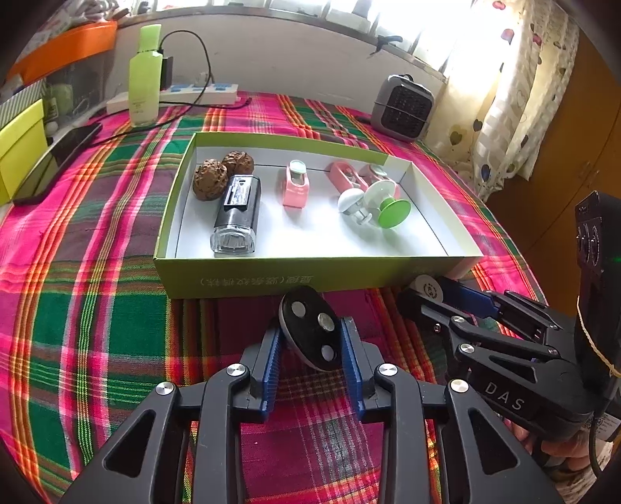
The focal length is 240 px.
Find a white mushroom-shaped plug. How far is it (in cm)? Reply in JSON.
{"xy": [350, 200], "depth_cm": 18.6}
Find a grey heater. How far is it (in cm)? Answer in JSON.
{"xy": [404, 104], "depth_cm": 36.3}
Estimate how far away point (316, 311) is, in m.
0.121
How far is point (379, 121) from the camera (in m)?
0.398
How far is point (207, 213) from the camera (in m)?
0.163
